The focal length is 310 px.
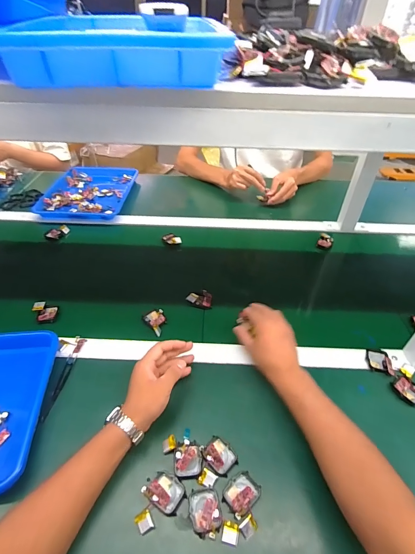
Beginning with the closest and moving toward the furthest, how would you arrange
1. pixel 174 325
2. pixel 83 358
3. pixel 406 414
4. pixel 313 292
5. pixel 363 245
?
pixel 406 414
pixel 83 358
pixel 174 325
pixel 363 245
pixel 313 292

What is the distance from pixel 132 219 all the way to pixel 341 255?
618 mm

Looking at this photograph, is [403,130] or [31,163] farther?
[31,163]

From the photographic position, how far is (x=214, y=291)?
4.745ft

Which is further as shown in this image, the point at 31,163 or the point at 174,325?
the point at 31,163

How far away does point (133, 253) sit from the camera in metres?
1.541

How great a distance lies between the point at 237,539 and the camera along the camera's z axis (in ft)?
1.220

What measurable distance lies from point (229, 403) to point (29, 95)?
0.478 meters

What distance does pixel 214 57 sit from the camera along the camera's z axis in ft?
0.951

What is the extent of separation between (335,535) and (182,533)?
0.183 metres

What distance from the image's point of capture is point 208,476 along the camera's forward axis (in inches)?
16.40

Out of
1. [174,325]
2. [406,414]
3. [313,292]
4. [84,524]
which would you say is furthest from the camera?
[313,292]

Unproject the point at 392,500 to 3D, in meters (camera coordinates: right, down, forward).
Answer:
(0.187, 0.226, 0.316)

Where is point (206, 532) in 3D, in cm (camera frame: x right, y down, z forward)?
(-0.1, 30.5, 37.2)

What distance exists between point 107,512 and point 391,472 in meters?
0.333

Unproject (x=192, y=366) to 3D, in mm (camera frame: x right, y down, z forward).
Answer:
(-25, 151, 525)

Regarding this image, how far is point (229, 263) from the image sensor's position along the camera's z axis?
1.293 metres

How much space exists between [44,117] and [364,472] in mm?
522

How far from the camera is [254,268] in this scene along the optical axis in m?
1.297

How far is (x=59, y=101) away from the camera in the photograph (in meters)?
0.328

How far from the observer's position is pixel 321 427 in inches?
15.44

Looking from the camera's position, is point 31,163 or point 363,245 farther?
point 31,163

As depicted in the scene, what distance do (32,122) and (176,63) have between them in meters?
0.175
